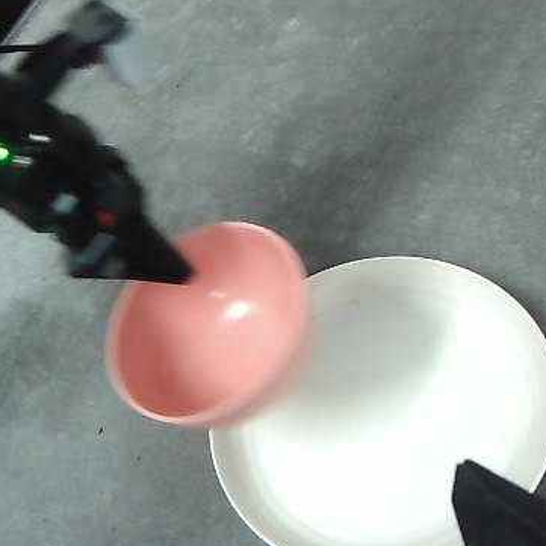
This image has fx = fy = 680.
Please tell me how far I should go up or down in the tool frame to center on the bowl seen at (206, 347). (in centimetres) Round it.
Down: 10 centimetres
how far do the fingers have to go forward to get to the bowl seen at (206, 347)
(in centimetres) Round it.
29 centimetres
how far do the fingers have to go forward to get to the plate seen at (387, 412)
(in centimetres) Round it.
26 centimetres
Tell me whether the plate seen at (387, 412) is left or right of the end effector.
Right
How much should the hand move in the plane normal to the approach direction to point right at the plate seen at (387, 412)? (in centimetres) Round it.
Right: 11 centimetres / down: 13 centimetres
